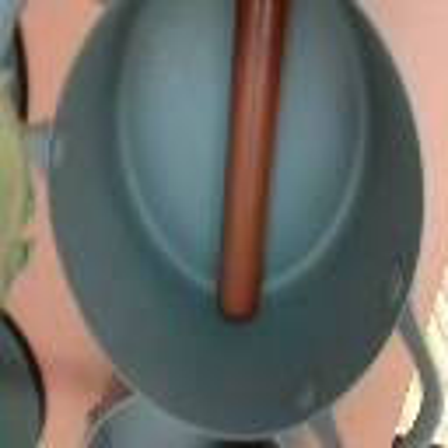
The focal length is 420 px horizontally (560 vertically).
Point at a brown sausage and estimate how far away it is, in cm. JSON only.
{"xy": [250, 159], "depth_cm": 23.9}
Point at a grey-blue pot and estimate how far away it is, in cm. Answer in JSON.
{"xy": [334, 159], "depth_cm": 25.2}
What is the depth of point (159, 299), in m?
0.253
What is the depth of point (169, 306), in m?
0.255
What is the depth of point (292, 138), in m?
0.249
